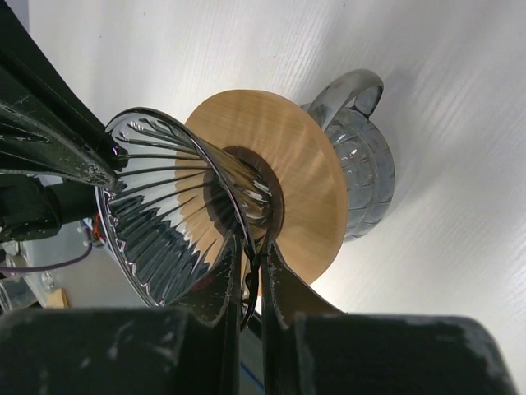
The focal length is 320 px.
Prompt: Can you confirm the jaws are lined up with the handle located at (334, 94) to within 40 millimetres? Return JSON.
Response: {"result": false}

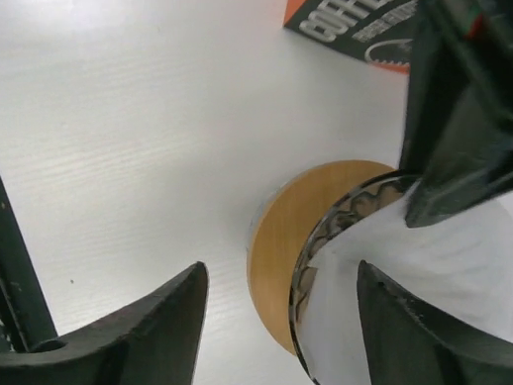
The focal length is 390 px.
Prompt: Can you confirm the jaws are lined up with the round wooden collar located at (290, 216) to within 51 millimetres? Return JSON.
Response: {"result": true}

